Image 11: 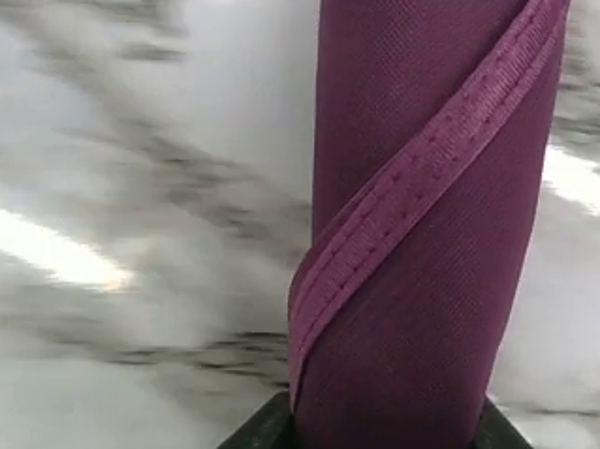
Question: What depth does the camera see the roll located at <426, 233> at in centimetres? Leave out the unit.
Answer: 10.4

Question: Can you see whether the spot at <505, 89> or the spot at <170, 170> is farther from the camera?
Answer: spot at <170, 170>

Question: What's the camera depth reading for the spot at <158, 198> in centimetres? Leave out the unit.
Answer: 14.0

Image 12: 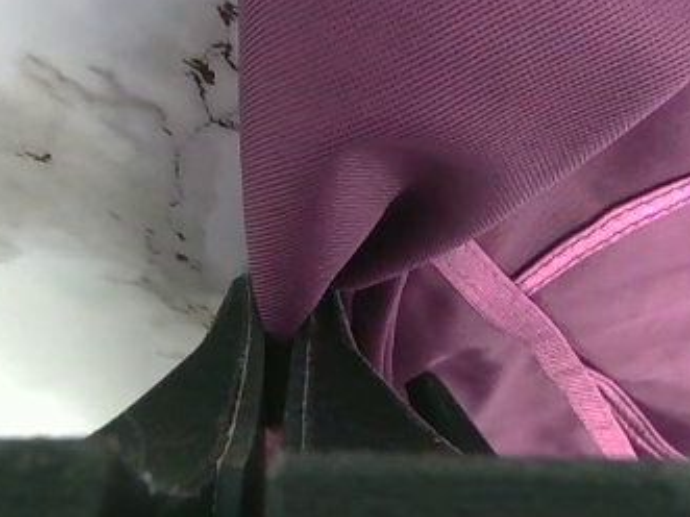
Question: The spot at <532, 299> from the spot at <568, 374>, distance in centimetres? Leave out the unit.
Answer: 4.0

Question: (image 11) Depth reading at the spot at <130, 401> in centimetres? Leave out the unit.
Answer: 14.9

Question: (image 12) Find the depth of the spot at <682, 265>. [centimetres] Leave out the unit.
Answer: 19.4

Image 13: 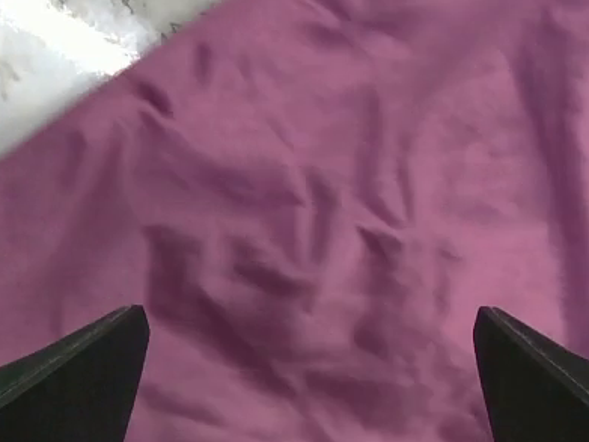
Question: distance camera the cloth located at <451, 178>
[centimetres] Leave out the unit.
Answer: 31.2

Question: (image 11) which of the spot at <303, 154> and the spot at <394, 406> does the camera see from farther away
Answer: spot at <303, 154>

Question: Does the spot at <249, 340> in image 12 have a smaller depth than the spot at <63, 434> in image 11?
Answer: yes

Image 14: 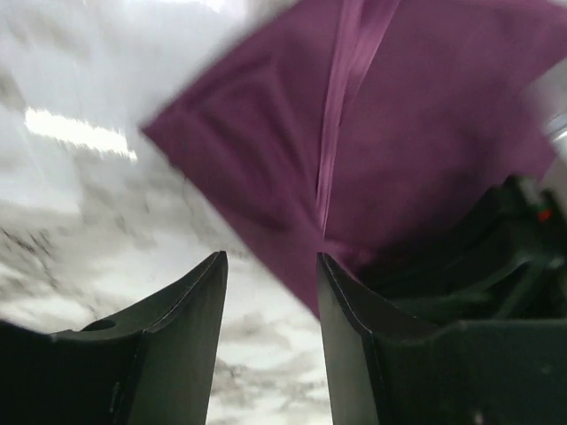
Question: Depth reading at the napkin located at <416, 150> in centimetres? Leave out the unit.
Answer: 20.2

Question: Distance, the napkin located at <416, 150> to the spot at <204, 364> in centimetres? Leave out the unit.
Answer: 16.4

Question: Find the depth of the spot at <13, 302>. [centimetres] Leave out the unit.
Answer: 18.2

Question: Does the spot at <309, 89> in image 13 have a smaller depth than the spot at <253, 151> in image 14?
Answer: no

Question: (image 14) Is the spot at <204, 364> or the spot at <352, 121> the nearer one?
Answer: spot at <204, 364>

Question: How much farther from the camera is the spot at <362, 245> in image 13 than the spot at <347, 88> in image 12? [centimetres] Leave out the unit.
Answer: 20.1

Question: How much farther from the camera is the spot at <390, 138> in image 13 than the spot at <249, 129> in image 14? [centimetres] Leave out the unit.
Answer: 12.8

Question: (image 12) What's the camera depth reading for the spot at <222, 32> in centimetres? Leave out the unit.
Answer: 10.9

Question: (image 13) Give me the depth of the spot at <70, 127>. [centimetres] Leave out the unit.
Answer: 25.5

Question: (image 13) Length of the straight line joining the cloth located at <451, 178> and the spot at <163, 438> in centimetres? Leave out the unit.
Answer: 19.8

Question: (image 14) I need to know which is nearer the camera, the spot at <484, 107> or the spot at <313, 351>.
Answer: spot at <484, 107>

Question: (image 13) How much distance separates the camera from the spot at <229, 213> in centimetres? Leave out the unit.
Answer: 28.0

